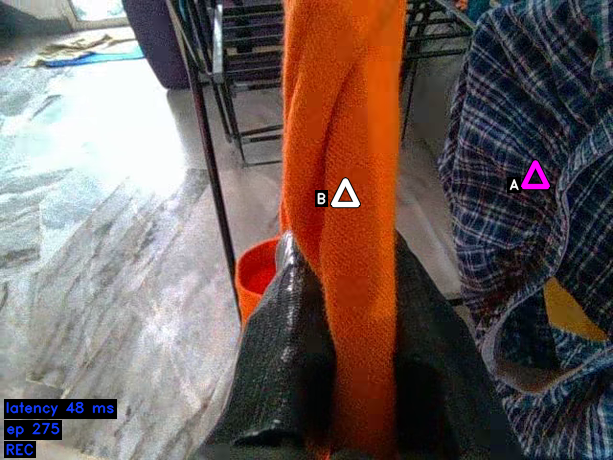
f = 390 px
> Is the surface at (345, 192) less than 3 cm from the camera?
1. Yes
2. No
2
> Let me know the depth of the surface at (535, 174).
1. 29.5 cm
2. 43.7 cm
1
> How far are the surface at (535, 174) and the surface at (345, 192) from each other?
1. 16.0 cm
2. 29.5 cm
2
